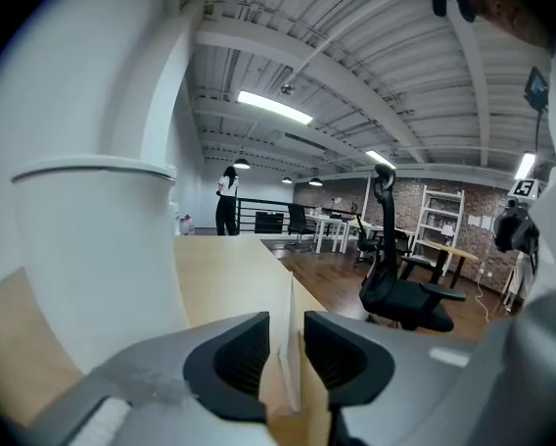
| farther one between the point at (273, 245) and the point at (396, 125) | The point at (273, 245) |
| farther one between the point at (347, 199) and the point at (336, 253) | The point at (347, 199) |
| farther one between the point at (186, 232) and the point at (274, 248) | The point at (274, 248) |
